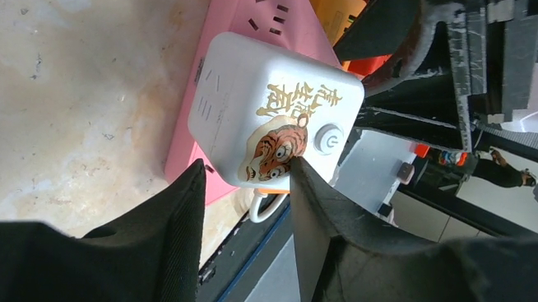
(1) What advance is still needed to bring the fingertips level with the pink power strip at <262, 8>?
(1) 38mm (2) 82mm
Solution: 2
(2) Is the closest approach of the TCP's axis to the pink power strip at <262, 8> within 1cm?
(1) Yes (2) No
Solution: 2
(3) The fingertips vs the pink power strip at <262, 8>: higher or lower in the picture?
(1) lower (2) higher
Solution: 1
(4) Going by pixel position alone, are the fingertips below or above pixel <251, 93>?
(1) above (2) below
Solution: 2
